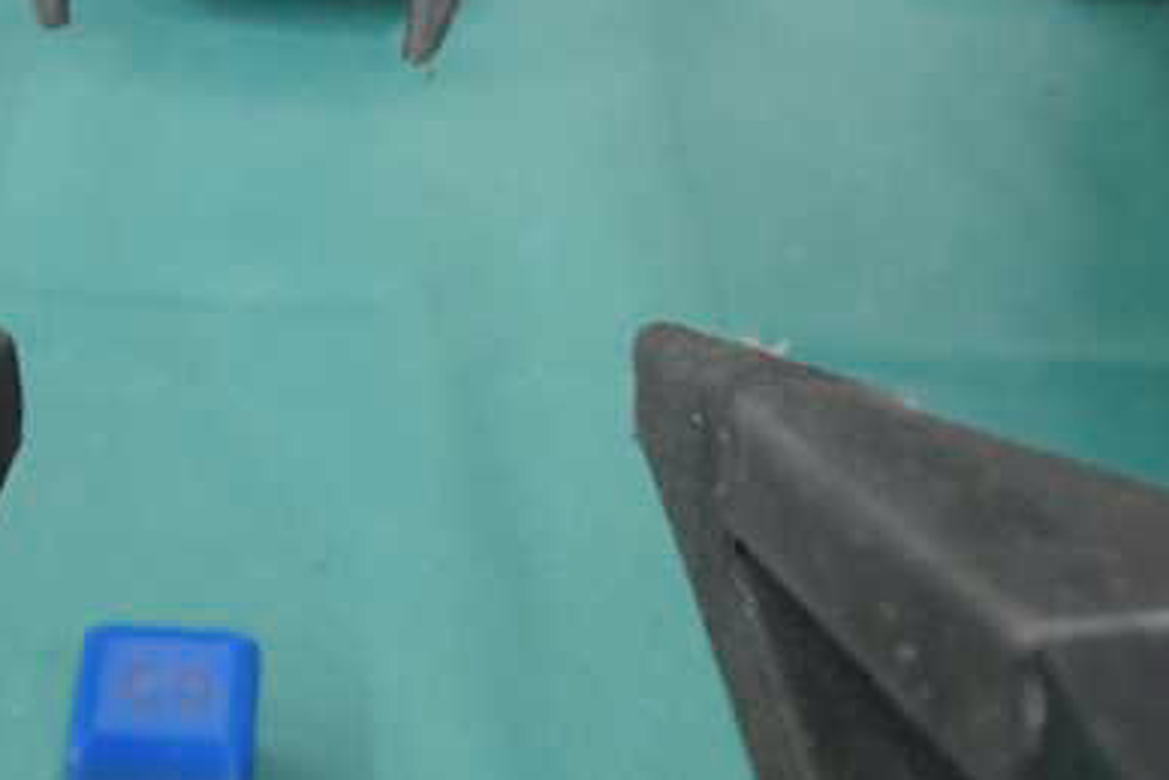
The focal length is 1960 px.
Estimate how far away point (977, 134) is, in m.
0.71
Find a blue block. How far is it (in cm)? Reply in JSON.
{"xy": [164, 703], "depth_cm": 40.5}
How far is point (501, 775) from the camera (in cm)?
46.3
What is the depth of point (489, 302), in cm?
60.4
